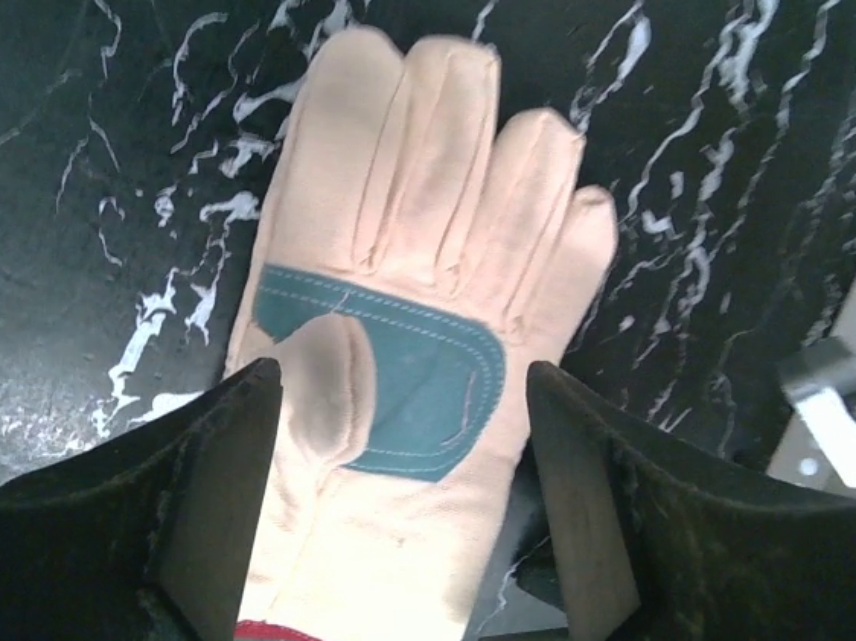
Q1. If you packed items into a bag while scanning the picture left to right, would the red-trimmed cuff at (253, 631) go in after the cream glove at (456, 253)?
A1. no

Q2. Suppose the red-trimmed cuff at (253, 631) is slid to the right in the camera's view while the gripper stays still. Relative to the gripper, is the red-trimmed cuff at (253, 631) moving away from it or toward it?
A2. toward it

